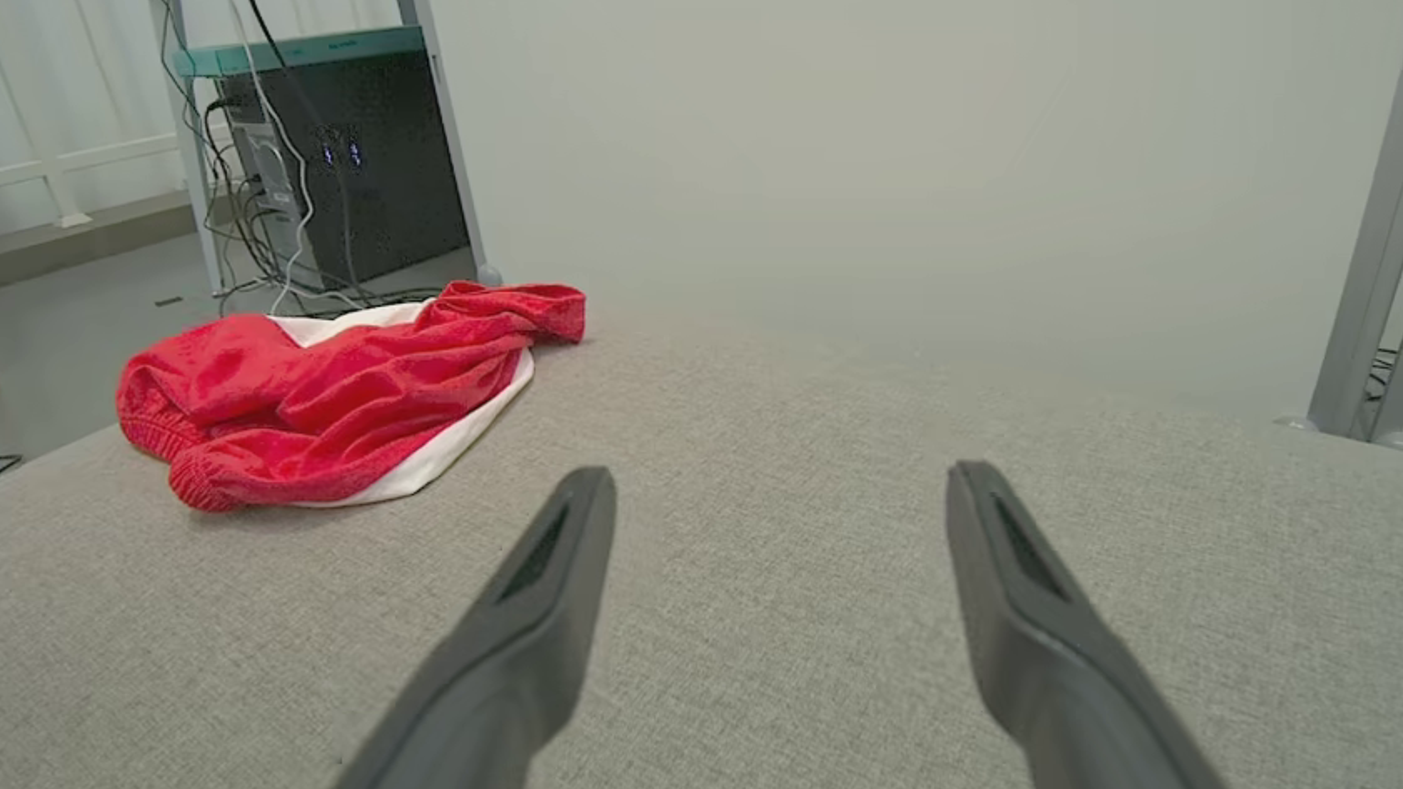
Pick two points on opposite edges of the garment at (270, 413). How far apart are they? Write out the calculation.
Actual size ≈ 21.6 cm
Opposite edges: (126, 435), (531, 375)
Size in the image = sqrt((531 - 126)^2 + (435 - 375)^2) = 409 px
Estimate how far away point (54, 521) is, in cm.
38.7
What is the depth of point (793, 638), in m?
0.272
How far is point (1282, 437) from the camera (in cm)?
38.2
